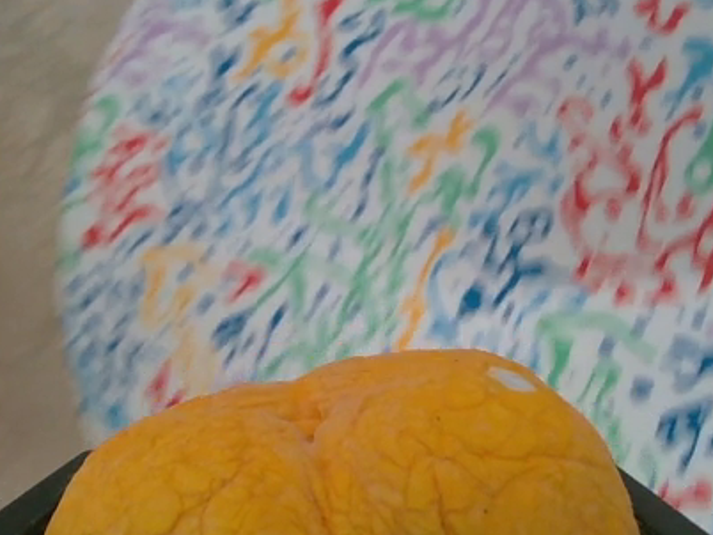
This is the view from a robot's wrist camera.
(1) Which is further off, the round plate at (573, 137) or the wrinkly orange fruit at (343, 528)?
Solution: The round plate is the more distant one.
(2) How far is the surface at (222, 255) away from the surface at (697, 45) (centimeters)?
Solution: Roughly 13.8 centimeters in a straight line.
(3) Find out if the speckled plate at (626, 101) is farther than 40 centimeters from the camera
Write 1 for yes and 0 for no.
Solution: 0
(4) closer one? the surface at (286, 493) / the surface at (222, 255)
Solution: That would be the surface at (286, 493).
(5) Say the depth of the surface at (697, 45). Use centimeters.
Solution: I'd say 16.9 centimeters.
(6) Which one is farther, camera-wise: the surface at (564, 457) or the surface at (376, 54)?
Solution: The surface at (376, 54), by depth.
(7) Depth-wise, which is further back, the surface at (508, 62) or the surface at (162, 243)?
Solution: The surface at (162, 243) is further away.
